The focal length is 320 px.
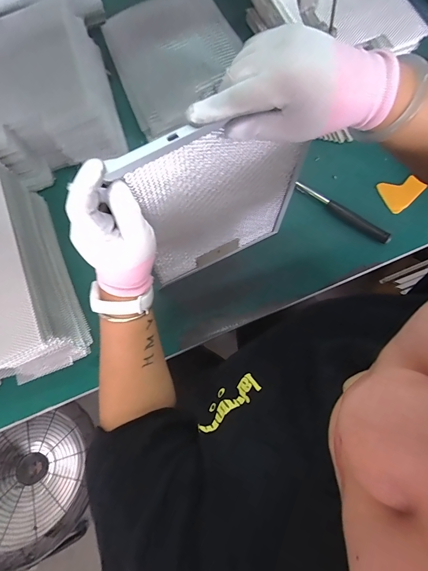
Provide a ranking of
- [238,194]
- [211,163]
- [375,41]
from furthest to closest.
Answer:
[375,41] > [238,194] > [211,163]

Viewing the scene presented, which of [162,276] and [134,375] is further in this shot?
[162,276]

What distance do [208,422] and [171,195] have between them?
0.24 meters

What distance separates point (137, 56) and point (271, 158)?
0.51 metres

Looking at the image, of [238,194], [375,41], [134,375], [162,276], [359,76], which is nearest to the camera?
[359,76]

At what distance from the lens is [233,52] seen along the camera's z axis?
697 millimetres

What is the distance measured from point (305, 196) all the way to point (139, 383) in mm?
480

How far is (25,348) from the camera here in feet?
1.40

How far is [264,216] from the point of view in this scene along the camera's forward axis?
534mm

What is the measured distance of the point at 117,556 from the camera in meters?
0.24

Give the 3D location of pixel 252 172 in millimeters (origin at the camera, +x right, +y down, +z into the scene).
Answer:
(48, -140, 397)

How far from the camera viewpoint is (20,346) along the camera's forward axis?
0.43m

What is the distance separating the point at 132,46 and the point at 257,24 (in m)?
0.33

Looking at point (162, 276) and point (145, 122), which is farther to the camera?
point (145, 122)

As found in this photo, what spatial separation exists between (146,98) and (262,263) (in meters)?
0.43

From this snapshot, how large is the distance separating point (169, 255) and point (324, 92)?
30.1 cm

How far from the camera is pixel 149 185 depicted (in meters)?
0.31

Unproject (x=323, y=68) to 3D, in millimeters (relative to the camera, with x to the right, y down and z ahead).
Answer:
(86, -171, 252)

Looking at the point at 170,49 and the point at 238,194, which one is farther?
the point at 170,49

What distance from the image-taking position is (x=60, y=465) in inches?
37.18

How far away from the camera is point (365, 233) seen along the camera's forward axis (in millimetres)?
615

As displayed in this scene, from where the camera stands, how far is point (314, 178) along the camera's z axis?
2.217 feet

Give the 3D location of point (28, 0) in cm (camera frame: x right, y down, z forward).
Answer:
(-40.6, -62.4, 69.9)
